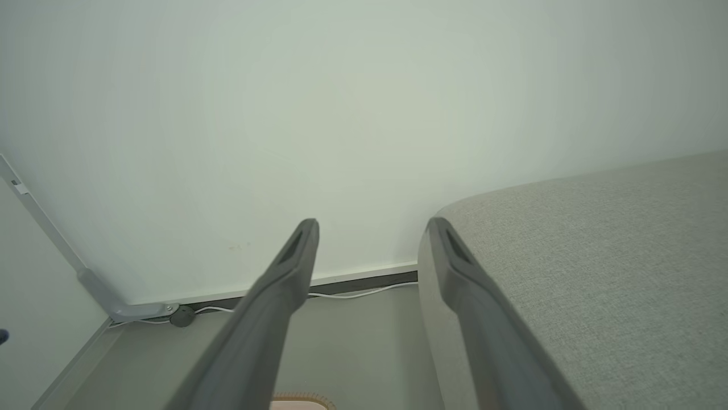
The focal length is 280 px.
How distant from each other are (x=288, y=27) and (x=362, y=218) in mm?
392

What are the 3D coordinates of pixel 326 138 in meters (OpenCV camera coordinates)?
(-0.074, -0.126, 0.554)

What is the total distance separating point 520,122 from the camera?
546 mm

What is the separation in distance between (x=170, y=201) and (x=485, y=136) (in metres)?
0.681

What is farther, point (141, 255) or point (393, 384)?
point (141, 255)

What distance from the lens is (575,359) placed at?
0.668ft

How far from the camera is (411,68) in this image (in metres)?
0.497

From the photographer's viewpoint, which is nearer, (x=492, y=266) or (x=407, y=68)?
(x=492, y=266)

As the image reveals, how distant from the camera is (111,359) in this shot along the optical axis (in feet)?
2.186

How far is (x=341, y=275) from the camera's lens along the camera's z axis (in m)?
0.706

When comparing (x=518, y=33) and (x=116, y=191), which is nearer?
(x=518, y=33)

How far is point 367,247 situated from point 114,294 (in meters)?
0.679

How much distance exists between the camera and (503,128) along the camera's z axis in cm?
55.2

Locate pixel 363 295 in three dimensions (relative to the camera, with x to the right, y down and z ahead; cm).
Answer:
(0.0, 23.4, 70.5)

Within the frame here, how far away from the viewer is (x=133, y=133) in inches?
21.09

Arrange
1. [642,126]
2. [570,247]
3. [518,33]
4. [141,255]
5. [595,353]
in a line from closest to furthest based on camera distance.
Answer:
[595,353] < [570,247] < [518,33] < [642,126] < [141,255]

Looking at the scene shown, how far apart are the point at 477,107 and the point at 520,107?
0.084m

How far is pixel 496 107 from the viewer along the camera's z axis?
0.532 m

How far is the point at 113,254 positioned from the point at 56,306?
15.0 cm

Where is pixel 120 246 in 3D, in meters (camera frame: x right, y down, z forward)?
(-0.584, 0.105, 0.655)

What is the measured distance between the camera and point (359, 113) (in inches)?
20.99

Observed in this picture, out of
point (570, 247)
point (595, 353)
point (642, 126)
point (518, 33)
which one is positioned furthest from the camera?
point (642, 126)

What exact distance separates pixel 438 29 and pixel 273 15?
0.274m
